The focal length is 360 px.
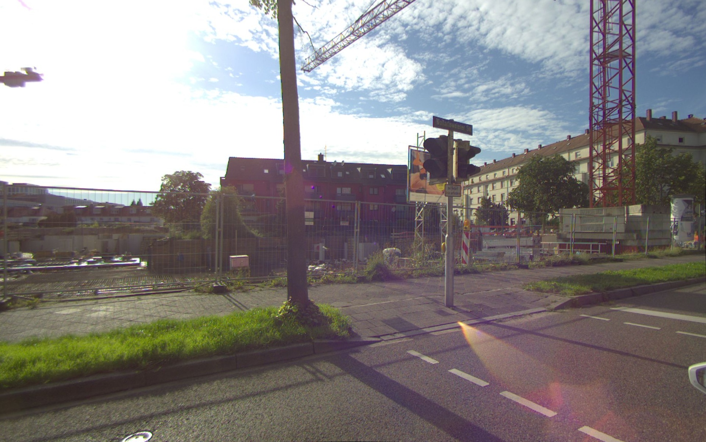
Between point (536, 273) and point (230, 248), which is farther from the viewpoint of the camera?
point (230, 248)

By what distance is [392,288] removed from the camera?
804 centimetres

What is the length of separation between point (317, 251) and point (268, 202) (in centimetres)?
2177

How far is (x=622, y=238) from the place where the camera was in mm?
23170

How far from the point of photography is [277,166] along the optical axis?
201 ft

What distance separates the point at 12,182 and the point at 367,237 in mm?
45801

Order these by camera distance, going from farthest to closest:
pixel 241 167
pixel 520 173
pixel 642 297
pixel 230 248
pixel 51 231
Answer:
pixel 51 231
pixel 241 167
pixel 520 173
pixel 230 248
pixel 642 297

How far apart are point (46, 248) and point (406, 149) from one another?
61245 mm

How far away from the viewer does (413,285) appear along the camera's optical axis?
848cm

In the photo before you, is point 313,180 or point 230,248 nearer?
point 230,248

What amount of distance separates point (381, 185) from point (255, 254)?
2988cm

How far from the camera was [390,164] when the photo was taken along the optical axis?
71749 mm

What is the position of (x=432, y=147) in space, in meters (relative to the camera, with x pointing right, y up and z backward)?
(1.44, 1.38, -6.82)

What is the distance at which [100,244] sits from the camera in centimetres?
5540

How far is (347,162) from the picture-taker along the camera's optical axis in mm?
70172

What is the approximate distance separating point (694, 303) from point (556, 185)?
39438 mm

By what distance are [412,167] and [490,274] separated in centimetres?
516

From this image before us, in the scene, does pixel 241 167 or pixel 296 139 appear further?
pixel 241 167

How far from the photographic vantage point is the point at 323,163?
62.9 meters

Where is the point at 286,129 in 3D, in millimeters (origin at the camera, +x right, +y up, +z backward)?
(-1003, 1316, -5256)

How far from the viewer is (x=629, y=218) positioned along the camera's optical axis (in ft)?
77.6

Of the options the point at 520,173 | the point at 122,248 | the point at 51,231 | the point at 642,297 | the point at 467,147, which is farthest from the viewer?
the point at 51,231

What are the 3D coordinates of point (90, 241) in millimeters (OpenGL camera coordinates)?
(-43335, -2841, -59112)
